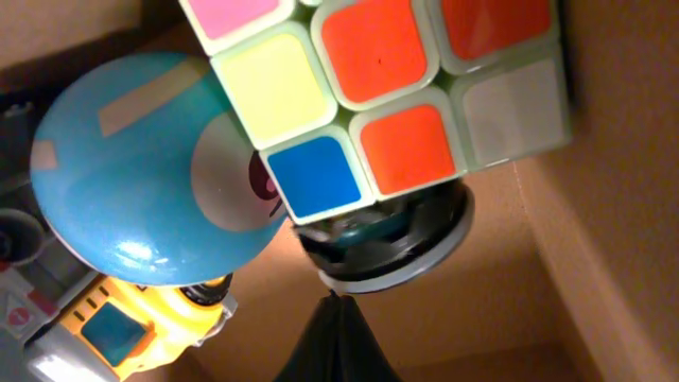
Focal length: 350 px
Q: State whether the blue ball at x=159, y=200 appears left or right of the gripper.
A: left
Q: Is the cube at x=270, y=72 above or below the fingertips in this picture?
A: Above.
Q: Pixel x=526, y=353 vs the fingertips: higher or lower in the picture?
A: Lower.
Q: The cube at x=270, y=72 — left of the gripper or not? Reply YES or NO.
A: YES.
